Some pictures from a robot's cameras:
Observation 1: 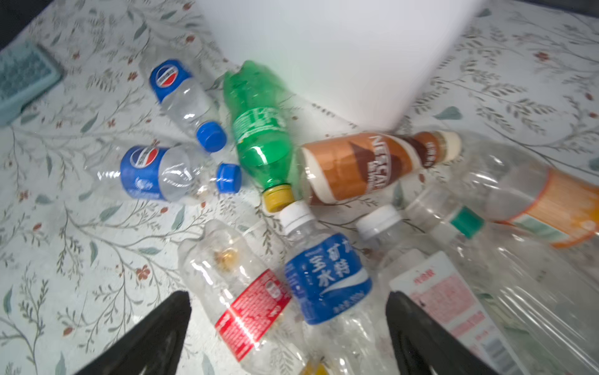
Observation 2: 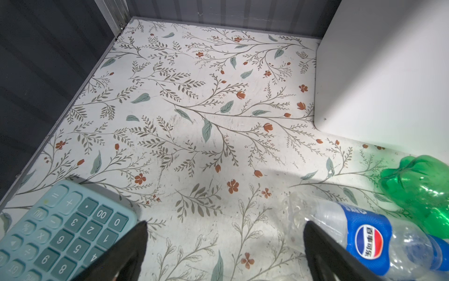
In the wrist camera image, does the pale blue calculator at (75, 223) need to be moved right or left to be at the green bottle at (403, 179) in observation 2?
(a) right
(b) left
a
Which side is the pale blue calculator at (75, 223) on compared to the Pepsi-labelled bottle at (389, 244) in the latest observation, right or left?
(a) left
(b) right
a
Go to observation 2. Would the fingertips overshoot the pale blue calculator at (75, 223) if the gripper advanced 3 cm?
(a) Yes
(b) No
b
